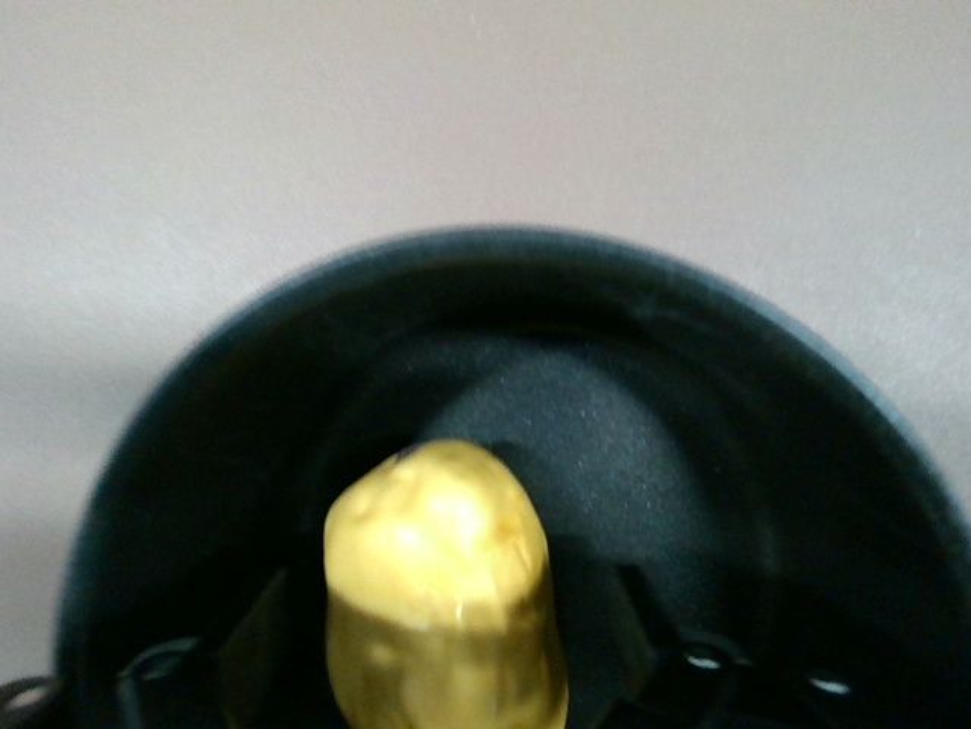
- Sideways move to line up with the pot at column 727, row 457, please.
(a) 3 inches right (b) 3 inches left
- a
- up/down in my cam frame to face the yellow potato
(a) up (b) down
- a
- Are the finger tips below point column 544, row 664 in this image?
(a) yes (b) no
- b
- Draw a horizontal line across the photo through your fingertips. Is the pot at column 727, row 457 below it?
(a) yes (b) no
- b
